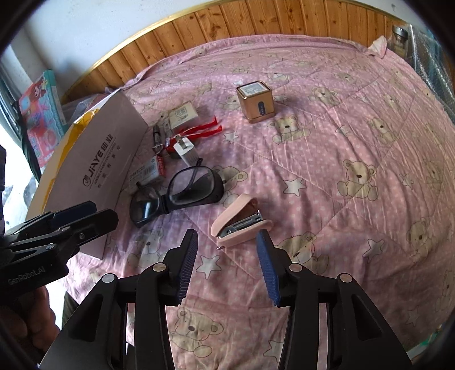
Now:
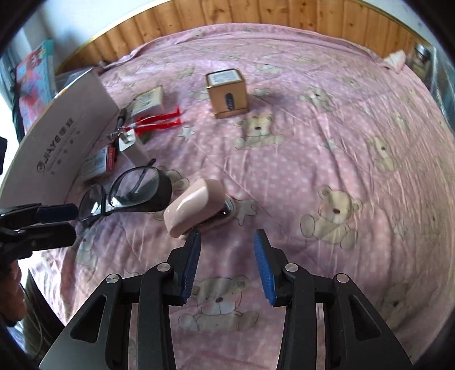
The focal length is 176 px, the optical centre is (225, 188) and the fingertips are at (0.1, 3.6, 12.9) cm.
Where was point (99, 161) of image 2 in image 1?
[150, 169]
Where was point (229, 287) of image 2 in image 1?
[301, 242]
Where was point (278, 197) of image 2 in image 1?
[318, 173]
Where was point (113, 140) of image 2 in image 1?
[160, 151]
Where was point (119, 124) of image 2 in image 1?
[157, 139]
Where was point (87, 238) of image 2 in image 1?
[152, 241]
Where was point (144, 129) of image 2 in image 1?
[191, 138]
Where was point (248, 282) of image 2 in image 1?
[314, 237]
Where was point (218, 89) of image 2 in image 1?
[251, 99]
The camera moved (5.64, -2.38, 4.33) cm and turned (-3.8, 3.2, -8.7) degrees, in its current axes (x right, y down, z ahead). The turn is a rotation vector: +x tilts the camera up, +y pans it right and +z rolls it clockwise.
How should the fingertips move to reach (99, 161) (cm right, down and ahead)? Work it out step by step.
Match in image 1: (150, 169)
Lens distortion: too large to triangulate
Estimated depth ~ 19.4 cm
Right of the camera ~ -17.4 cm
Down from the camera ~ -3.7 cm
From the fingertips = (right, down, depth) - fingertips = (-17.4, -3.7, 19.4) - (0.1, 3.6, 12.9) = (-17.5, -7.3, 6.5) cm
Between the fingers? no
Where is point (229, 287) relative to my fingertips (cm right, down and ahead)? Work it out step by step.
Match in image 1: (301, 242)
Lens distortion: too large to triangulate
Estimated depth ~ 12.3 cm
Right of the camera ~ 0.3 cm
Down from the camera ~ 7.8 cm
From the fingertips = (right, down, depth) - fingertips = (0.3, 7.8, 12.3) - (0.1, 3.6, 12.9) = (0.2, 4.2, -0.6) cm
Between the fingers? no
